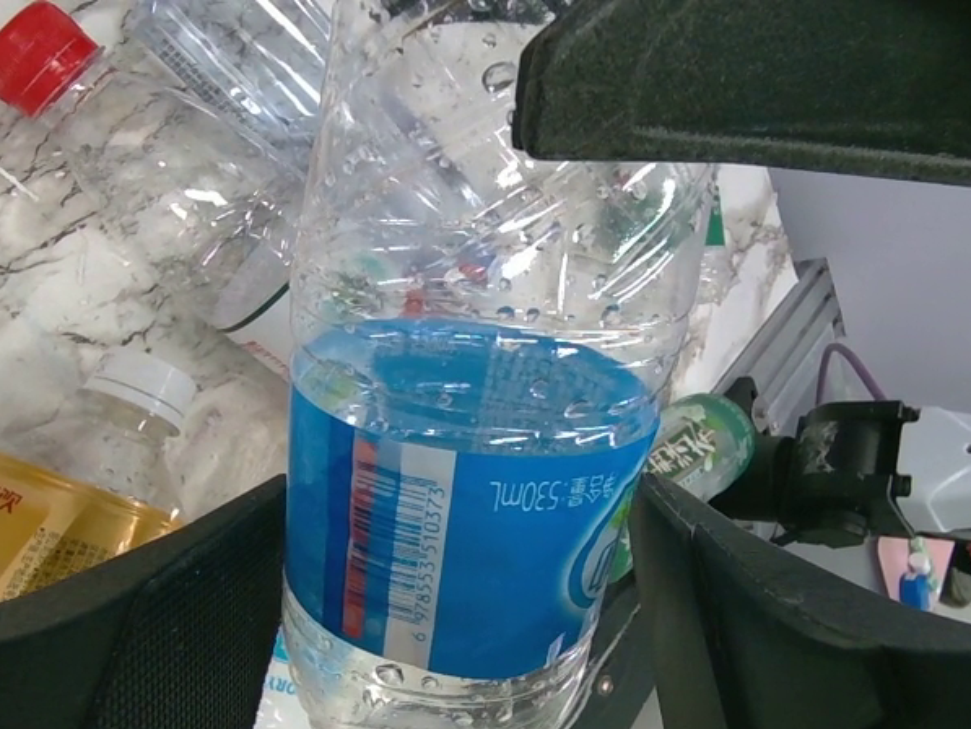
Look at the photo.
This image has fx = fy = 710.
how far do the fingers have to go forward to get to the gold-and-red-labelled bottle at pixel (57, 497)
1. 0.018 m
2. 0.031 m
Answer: 1
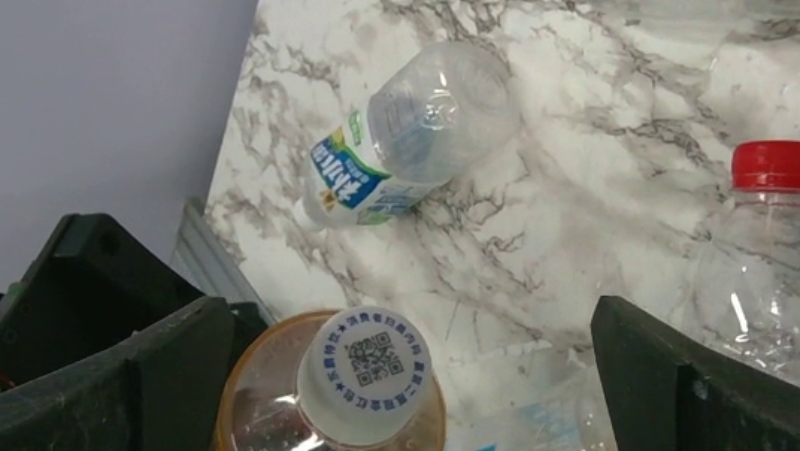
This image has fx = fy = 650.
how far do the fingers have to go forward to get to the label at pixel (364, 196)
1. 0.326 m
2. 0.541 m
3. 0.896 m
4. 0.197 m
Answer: 4
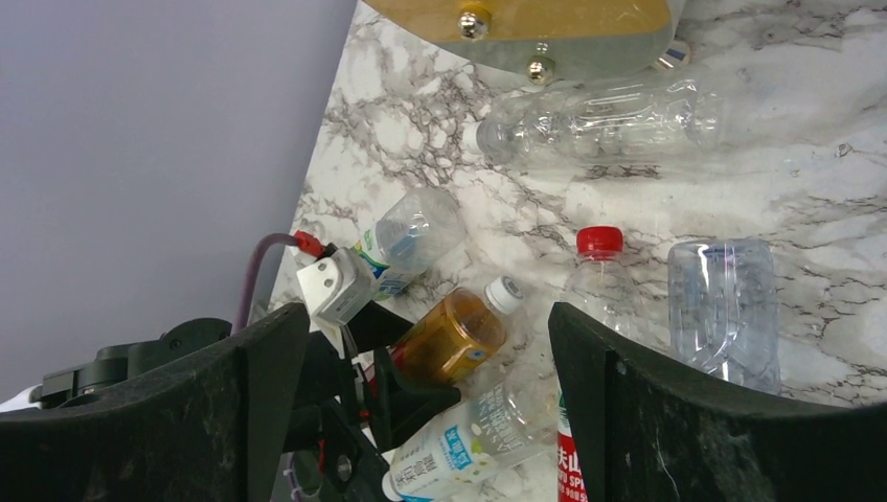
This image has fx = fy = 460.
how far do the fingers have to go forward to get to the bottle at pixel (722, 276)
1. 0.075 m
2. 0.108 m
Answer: 1
